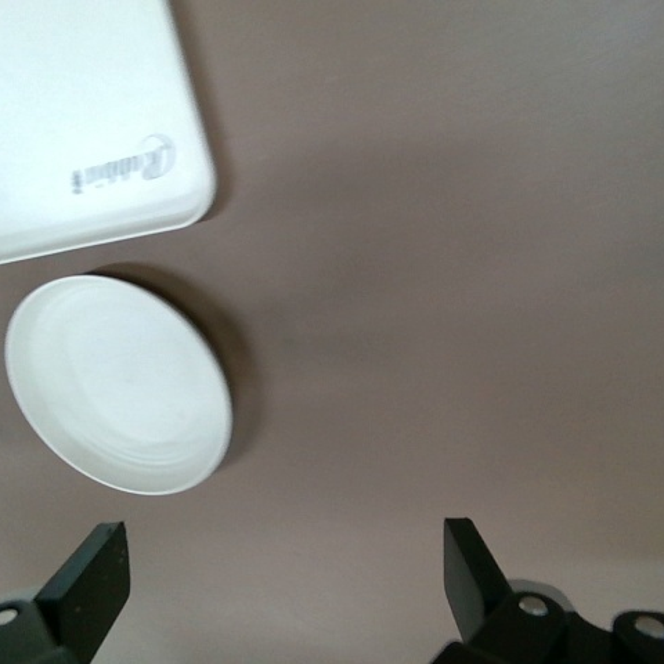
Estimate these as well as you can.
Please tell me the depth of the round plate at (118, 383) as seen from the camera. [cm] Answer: Roughly 45.0 cm.
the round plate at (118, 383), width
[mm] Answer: Around 200 mm, I'd say.
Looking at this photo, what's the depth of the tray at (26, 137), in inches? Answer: Estimated at 14.9 in.
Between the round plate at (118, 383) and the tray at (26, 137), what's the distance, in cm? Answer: Around 19.9 cm, point to point.
